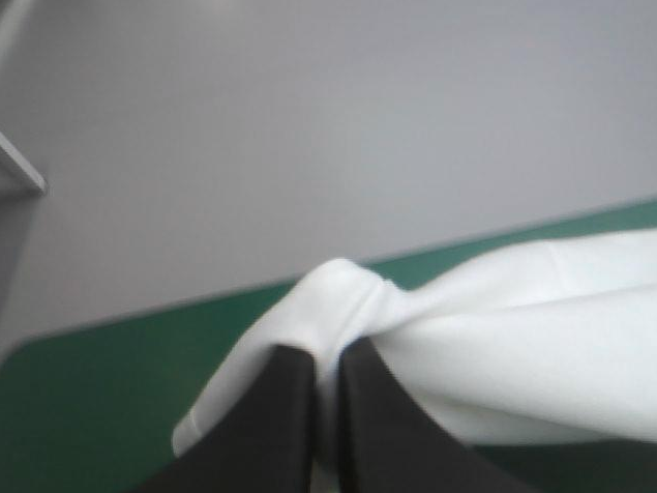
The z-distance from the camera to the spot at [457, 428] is 15.0 cm.
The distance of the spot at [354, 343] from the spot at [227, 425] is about 3.5 cm.
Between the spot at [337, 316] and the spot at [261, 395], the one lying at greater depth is the spot at [337, 316].
